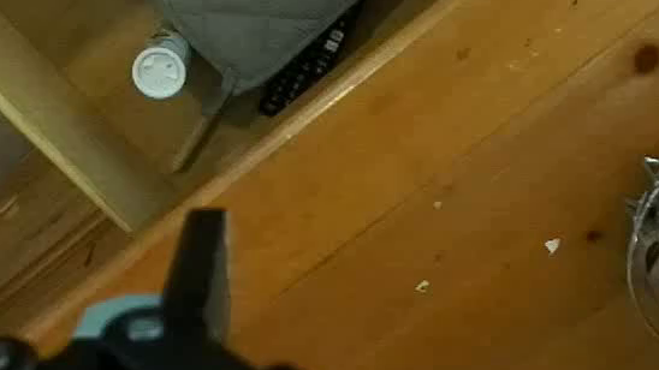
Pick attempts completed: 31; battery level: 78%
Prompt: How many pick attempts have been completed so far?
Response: 31 pick attempts

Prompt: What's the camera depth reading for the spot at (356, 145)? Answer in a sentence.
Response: Seen from the camera, the spot at (356, 145) lies at a depth of 53.4 centimeters.

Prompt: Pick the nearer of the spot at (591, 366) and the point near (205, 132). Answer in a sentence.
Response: Comparing the spot at (591, 366) with the point near (205, 132), the nearer to the camera is the spot at (591, 366).

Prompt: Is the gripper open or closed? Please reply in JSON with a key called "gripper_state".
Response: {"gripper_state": "can't tell"}

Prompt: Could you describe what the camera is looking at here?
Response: The camera looks down on an orange-brown wooden surface with a few small pale bits scattered on it. At the upper left is a recessed wooden space, like an open drawer, holding a grey quilted item, a small container with a white lid and a black item with white lettering. Part of a shiny metal object shows at the right edge, and a dark, blurry gripper part is at the lower left.

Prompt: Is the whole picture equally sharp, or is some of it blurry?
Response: No, the dark gripper in the lower left is blurry while the wooden surface is somewhat clearer.

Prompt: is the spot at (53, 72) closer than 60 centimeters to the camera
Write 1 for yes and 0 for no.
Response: 0

